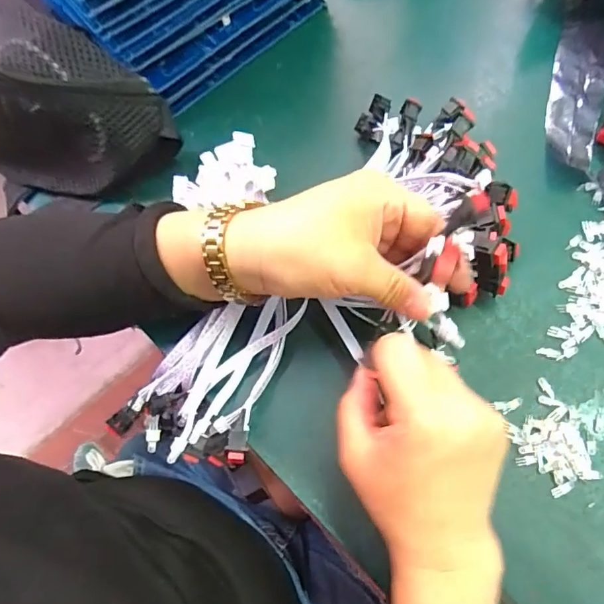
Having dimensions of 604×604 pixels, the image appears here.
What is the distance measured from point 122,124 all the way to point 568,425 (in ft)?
1.200

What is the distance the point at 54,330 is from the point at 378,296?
23.9 centimetres

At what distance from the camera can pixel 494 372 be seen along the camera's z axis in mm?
294

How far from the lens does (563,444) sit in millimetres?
261

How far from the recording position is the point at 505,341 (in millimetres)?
303

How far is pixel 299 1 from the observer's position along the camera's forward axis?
444mm

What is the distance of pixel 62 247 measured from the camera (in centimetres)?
31.8

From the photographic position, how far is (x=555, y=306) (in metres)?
0.304

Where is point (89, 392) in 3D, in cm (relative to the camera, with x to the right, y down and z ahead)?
(-47.6, 22.1, 111.7)

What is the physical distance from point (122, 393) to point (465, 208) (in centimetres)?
106.6

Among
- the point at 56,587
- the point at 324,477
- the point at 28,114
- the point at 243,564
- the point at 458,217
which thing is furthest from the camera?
the point at 28,114

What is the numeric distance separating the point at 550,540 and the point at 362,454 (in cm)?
14.2

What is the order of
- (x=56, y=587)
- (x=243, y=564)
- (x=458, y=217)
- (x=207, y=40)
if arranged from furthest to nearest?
(x=207, y=40) > (x=243, y=564) > (x=458, y=217) > (x=56, y=587)

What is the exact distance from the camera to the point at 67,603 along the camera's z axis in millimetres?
179

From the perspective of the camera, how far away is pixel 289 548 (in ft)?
1.222

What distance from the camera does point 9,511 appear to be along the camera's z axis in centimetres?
19.7

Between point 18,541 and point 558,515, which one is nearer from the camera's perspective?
point 18,541

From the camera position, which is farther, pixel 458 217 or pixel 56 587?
pixel 458 217

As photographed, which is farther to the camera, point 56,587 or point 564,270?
point 564,270

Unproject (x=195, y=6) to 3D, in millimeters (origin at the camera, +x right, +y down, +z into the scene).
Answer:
(-73, -212, 402)

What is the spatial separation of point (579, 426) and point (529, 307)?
8.9 cm

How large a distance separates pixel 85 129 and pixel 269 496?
12.35 inches

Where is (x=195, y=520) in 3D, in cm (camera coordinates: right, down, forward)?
(-8.1, 17.1, 34.7)
